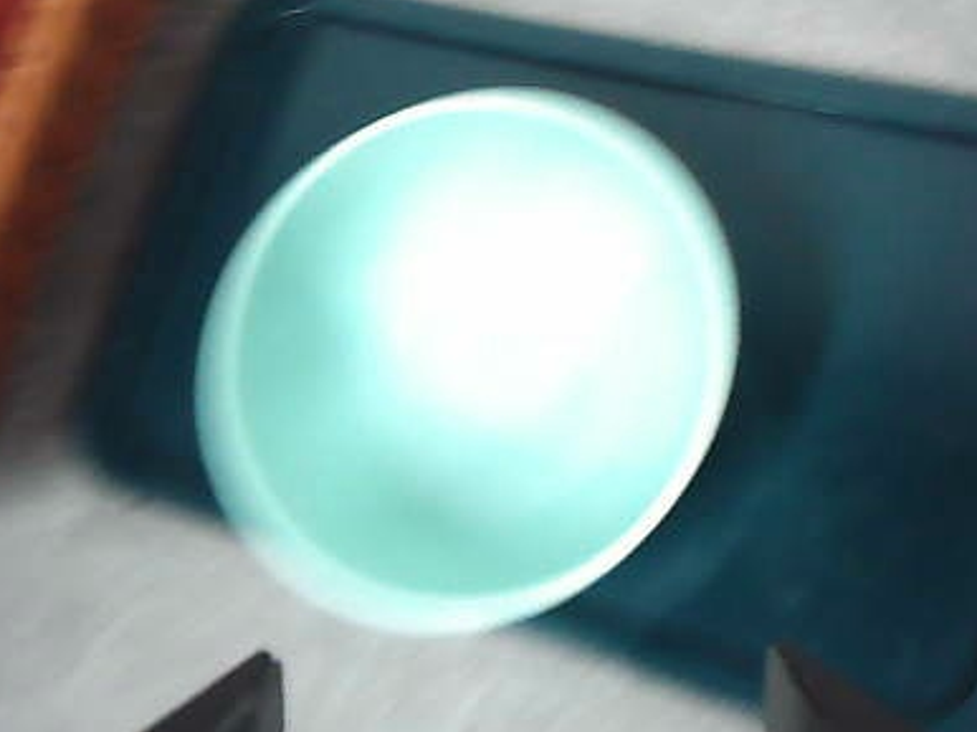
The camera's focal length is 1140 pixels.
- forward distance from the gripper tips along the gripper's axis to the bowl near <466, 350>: 196 millimeters
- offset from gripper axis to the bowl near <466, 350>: Left: 15 millimeters, down: 26 millimeters
